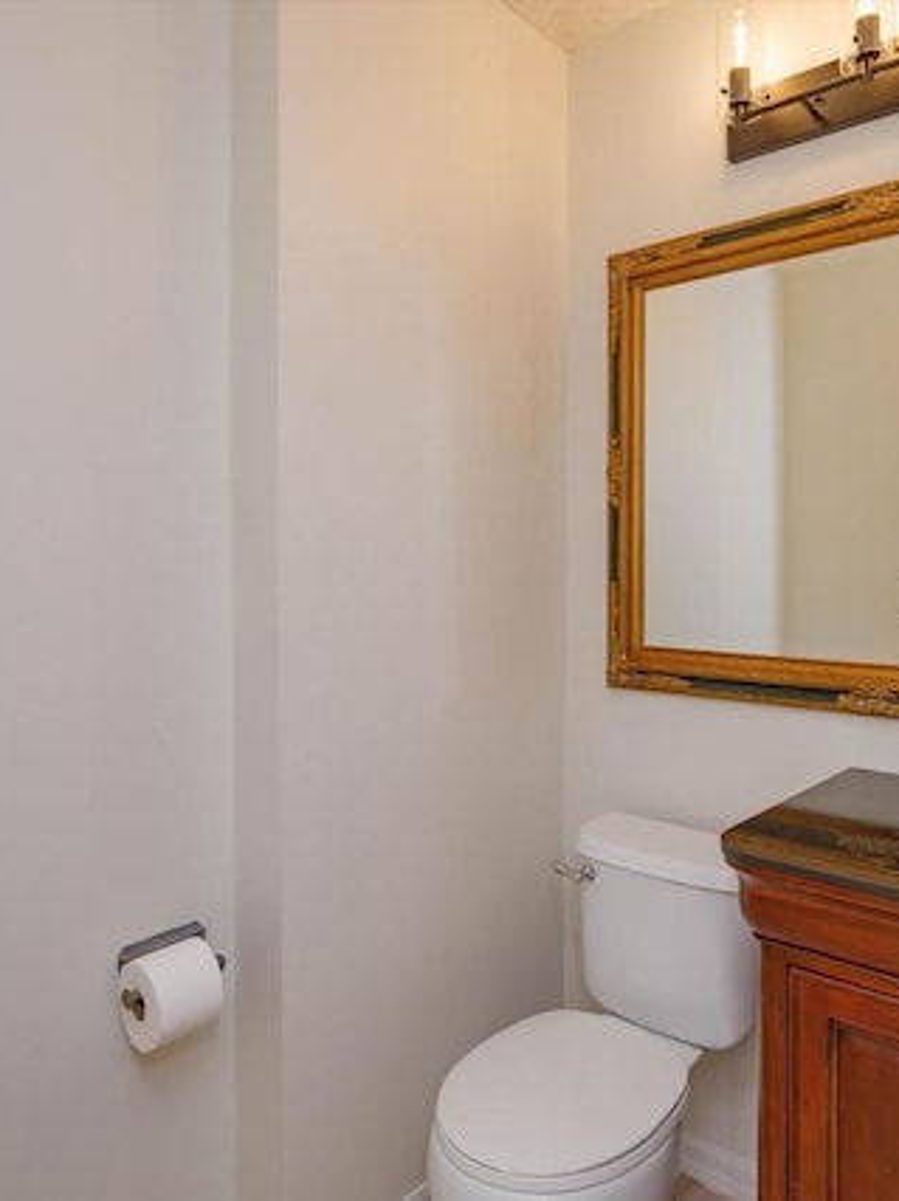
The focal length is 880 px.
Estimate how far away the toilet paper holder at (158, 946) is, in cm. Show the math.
Opposite edges: (120, 992), (209, 939)
Real size ≈ 16.5 cm
Size in the image = √((209 - 120)² + (992 - 939)²) = 104 px
Distance = focal length × real size / size in the image = 880 × 16.5 / 104 = 139.6 cm
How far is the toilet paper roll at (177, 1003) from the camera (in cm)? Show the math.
Opposite edges: (118, 1017), (225, 977)
Real size ≈ 17.7 cm
Size in the image = √((225 - 118)² + (1017 - 977)²) = 114 px
Distance = focal length × real size / size in the image = 880 × 17.7 / 114 = 136.6 cm
